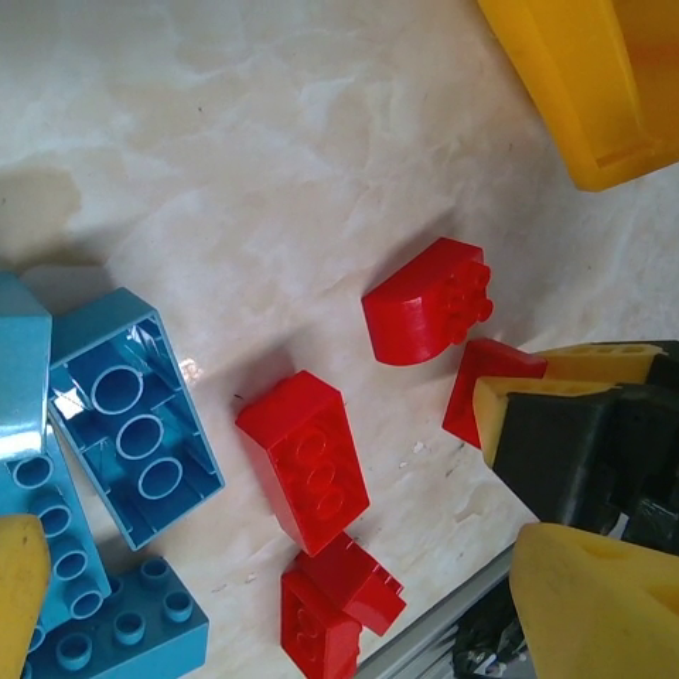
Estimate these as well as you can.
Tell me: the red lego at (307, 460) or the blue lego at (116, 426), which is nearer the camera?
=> The blue lego.
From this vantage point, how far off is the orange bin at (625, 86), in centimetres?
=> 18.2 centimetres.
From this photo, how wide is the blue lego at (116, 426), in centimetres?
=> 3.2 centimetres.
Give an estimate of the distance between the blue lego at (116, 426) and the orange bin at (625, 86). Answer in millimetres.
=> 193 millimetres.
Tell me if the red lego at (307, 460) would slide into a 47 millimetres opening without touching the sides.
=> Yes.
